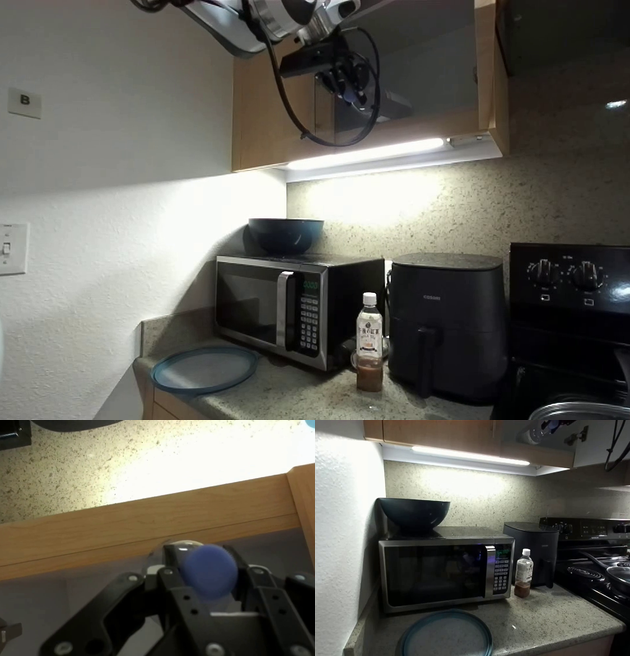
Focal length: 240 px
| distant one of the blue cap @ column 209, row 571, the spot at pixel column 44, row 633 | The spot at pixel column 44, row 633. |
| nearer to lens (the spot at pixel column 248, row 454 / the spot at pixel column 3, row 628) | The spot at pixel column 3, row 628. |
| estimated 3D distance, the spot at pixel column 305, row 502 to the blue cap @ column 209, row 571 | 19.0 cm. |
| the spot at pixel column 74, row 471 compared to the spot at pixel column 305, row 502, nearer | The spot at pixel column 305, row 502. |
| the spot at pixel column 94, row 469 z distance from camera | 59.0 cm. |
